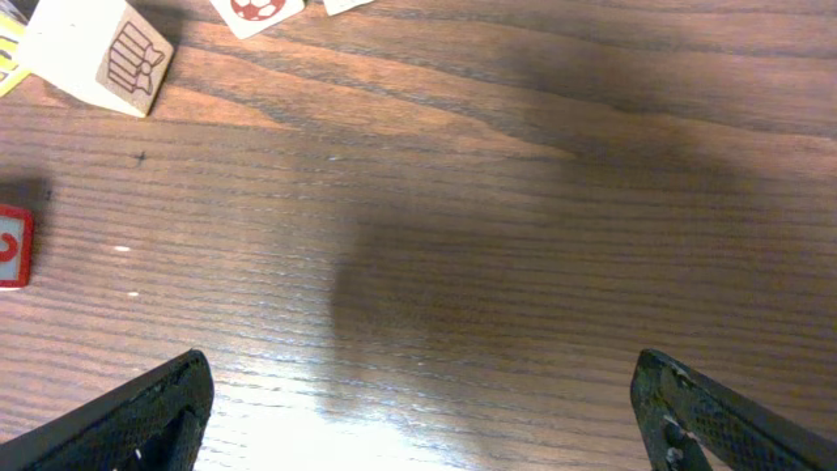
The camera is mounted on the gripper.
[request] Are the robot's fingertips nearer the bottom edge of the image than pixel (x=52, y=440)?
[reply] No
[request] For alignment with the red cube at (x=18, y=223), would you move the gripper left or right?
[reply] left
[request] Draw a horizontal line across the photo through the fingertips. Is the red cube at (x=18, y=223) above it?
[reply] Yes
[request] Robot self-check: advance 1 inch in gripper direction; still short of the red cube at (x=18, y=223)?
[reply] Yes
